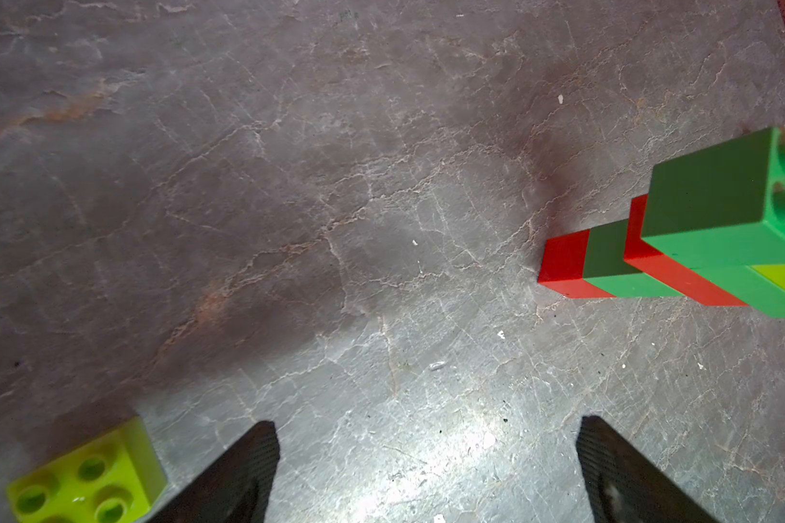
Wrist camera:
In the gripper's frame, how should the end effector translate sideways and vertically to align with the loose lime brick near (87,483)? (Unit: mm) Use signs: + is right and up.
(-121, -33)
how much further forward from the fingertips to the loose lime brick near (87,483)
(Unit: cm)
0.5
